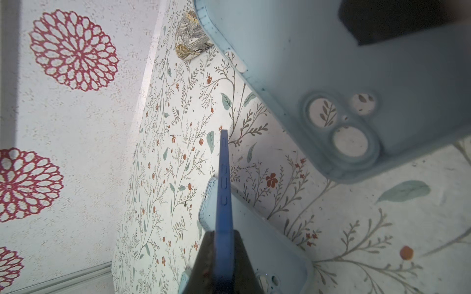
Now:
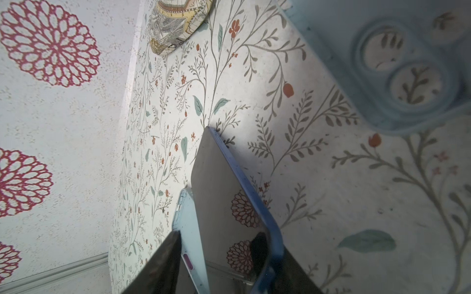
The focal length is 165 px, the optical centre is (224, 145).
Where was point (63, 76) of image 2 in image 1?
[83, 81]
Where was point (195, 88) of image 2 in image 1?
[223, 86]
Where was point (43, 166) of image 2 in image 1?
[56, 168]
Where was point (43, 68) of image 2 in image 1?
[66, 73]
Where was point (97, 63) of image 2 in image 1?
[115, 70]
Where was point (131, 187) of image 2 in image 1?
[144, 188]
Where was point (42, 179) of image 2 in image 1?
[53, 181]
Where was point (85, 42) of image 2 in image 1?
[105, 50]
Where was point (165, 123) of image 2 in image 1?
[187, 121]
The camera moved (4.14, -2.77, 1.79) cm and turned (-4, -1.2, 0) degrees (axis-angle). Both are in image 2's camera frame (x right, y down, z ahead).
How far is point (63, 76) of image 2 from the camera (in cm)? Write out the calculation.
Same point in image 1: (83, 81)
Lens distortion: small
With the camera's turn undone = (83, 81) rotated by (4, 1.2, 0) degrees = (85, 69)
Shift in x = 85 − 63 = 22 px
Pixels from centre = 85 − 224 = -139 px
Depth = (focal length × move right − pixels from centre × move ahead) / shift = (165 × 4.14 − (-139) × 1.79) / 22 = (683.1 − (-248.81)) / 22 = 931.91 / 22 = 42.4 cm
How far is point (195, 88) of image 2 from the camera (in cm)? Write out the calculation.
Same point in image 1: (223, 86)
Lens distortion: small
With the camera's turn undone = (223, 86) rotated by (4, 1.2, 0) degrees = (226, 73)
Shift in x = 226 − 195 = 31 px
Pixels from centre = 226 − 224 = 2 px
Depth = (focal length × move right − pixels from centre × move ahead) / shift = (165 × 4.14 − 2 × 1.79) / 31 = (683.1 − 3.58) / 31 = 679.52 / 31 = 21.9 cm
